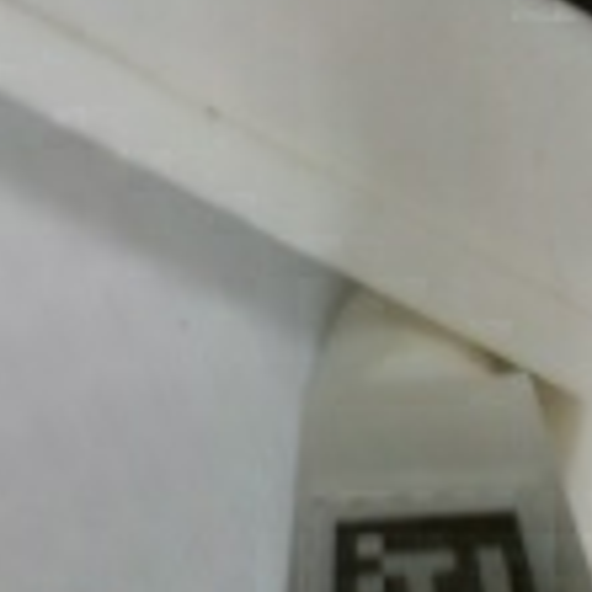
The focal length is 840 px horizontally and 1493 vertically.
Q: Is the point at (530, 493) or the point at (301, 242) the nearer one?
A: The point at (530, 493)
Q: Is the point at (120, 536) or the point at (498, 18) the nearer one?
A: The point at (498, 18)
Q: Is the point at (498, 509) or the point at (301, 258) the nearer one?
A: The point at (498, 509)
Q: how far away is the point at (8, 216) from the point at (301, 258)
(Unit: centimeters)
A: Approx. 4.5 centimeters
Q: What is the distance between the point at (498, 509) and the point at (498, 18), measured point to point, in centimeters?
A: Approx. 3.9 centimeters
